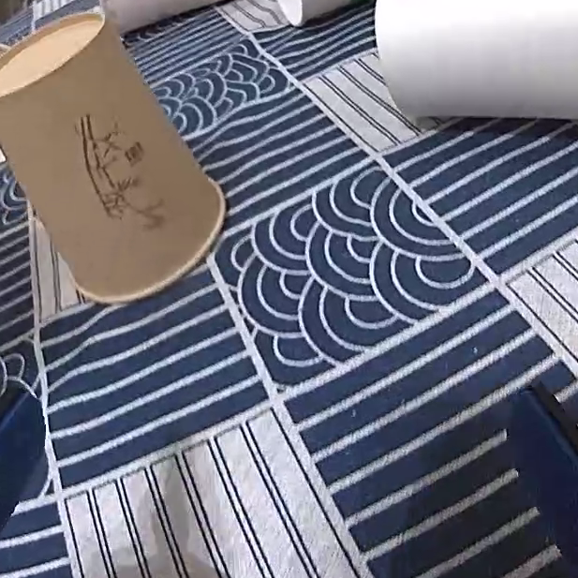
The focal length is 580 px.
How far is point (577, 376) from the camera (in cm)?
13.2
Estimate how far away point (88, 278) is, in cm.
20.2
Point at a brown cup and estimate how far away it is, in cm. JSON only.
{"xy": [121, 197], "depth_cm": 18.0}
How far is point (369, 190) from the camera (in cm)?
20.6
